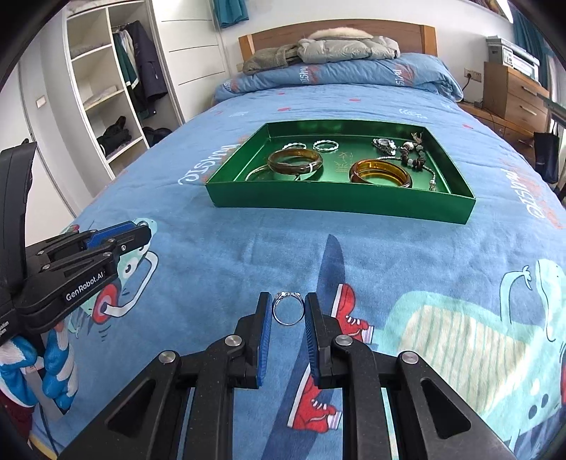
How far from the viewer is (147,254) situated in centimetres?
23.6

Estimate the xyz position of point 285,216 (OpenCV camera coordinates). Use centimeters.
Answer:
(-0.3, -2.5, 22.4)

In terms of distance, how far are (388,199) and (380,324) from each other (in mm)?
116

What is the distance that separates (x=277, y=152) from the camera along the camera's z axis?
297mm

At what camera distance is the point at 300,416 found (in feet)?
0.34

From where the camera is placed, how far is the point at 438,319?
125 mm

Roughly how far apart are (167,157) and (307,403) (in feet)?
1.97

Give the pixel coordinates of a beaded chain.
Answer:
[412,150]

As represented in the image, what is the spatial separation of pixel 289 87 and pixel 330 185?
119.0 centimetres

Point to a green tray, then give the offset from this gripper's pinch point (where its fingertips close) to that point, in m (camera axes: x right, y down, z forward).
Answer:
(340, 203), offset (0.050, -0.074, 0.081)

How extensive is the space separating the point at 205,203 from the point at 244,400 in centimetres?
23.9

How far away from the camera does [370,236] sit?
7.35 inches

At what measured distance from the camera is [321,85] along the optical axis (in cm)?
100.0

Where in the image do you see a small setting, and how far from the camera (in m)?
(288, 308), 0.157 m

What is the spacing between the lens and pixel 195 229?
244 millimetres

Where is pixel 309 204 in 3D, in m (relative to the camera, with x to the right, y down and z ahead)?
(0.022, -0.038, 0.222)

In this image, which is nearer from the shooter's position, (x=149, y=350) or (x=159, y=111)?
(x=149, y=350)

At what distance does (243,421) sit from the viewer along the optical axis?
106 mm

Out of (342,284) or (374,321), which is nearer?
(374,321)
